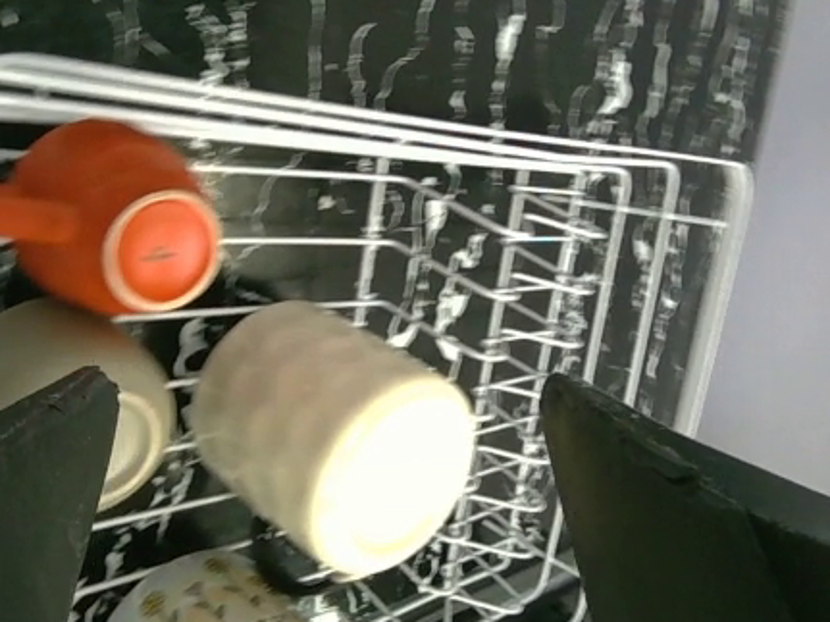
From the camera's spot, on which side of the orange cup should I tell someone to look for the cream mug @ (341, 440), right or left?
right

Rotate this picture by 180°. Which side is the orange cup on relative to the cream mug, left or right?
right

